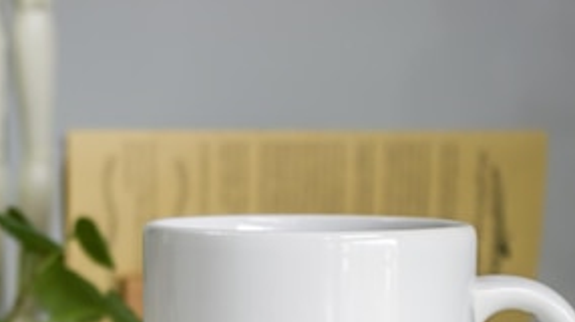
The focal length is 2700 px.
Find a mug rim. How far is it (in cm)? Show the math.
Pixel: (302, 226)
Edge pixels: (145, 226), (467, 226)
Apparent size = 467 - 145 = 322 px
Actual size ≈ 8.0 cm
Depth = focal length · actual size / apparent size = 2700 · 8.0 / 322 = 67.1 cm
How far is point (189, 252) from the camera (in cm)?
63.0
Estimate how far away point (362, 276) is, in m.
0.617
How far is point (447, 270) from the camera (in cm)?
62.8
